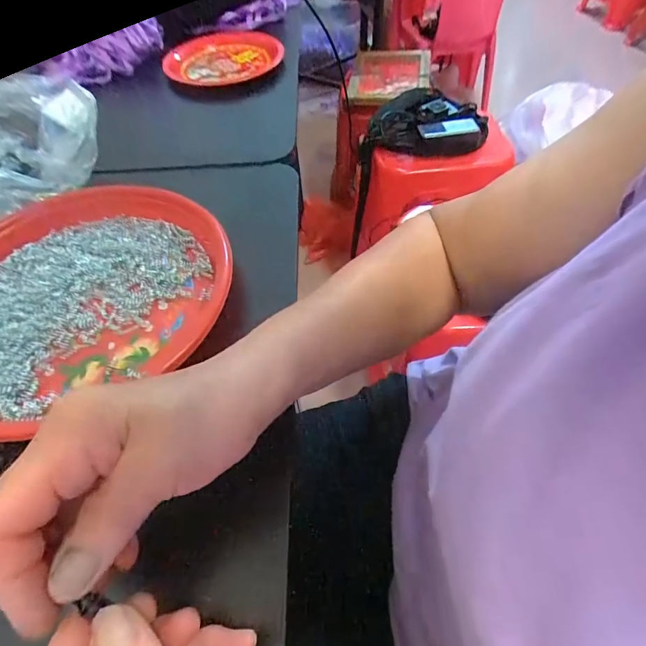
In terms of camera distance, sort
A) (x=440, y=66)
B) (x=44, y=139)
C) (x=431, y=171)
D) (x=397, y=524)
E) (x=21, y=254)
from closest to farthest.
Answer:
(x=397, y=524) < (x=21, y=254) < (x=44, y=139) < (x=431, y=171) < (x=440, y=66)

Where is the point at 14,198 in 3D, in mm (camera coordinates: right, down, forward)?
(-290, -117, 381)

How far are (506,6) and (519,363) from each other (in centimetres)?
269.0

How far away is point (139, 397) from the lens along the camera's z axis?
0.163 metres

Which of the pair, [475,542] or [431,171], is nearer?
[475,542]

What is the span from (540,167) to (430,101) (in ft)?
2.766

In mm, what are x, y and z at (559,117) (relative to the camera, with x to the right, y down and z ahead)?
(744, -645, 1269)

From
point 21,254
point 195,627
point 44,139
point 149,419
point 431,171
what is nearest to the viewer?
point 149,419

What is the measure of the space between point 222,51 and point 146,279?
432 millimetres

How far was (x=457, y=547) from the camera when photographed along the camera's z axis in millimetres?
207

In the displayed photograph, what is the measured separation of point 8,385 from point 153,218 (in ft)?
0.597

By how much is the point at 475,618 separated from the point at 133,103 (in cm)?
72.7

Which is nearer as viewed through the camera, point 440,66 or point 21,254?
point 21,254

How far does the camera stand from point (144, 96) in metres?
0.596

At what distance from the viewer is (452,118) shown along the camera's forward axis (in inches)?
35.58

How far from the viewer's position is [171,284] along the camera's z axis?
331 mm

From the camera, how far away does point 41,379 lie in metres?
0.285

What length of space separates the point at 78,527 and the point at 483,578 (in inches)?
6.95

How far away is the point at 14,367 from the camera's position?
286 mm

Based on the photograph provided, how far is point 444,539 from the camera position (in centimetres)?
22.3

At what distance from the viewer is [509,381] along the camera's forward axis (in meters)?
0.194

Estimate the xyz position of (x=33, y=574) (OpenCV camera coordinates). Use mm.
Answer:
(-109, 94, 152)

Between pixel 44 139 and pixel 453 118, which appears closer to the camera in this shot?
pixel 44 139
